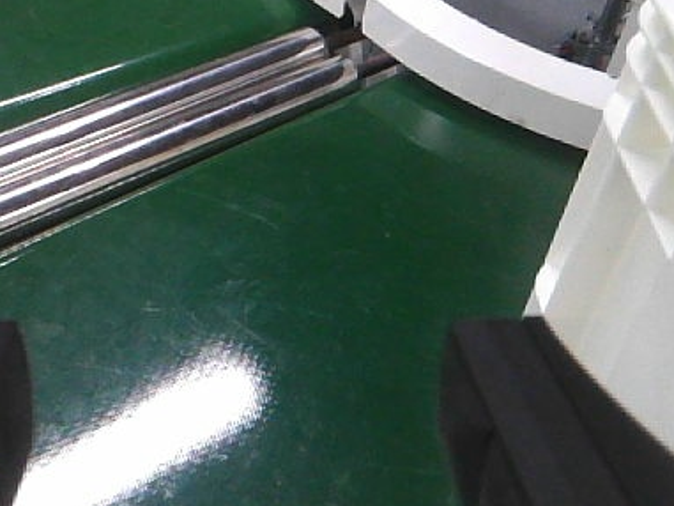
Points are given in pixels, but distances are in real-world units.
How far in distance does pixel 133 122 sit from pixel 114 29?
107 mm

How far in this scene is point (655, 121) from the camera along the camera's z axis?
27.2 cm

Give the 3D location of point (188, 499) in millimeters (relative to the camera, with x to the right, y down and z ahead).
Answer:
(-64, 105, 383)

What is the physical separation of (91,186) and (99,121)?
59 millimetres

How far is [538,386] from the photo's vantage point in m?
0.103

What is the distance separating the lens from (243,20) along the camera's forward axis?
637 mm

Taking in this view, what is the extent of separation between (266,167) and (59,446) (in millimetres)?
212

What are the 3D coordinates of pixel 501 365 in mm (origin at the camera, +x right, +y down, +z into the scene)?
(19, 13, 106)

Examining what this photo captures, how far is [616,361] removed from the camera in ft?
1.089

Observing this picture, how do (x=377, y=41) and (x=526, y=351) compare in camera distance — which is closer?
(x=526, y=351)

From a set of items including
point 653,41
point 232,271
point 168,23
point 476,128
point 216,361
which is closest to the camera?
point 653,41

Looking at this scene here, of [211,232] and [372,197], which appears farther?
[372,197]

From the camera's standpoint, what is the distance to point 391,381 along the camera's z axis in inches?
17.20

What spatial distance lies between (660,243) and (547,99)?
0.270 m

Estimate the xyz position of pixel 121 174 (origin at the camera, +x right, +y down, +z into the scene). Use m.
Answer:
(-0.130, -0.046, 0.515)

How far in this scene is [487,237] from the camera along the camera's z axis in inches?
20.03

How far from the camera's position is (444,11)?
58.6cm

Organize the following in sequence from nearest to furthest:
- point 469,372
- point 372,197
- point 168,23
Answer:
point 469,372, point 372,197, point 168,23

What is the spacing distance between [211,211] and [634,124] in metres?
0.272

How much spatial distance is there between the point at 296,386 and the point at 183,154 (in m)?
0.180

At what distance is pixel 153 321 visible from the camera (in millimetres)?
443

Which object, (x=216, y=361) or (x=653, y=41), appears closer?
(x=653, y=41)

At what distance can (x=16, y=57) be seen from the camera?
579mm
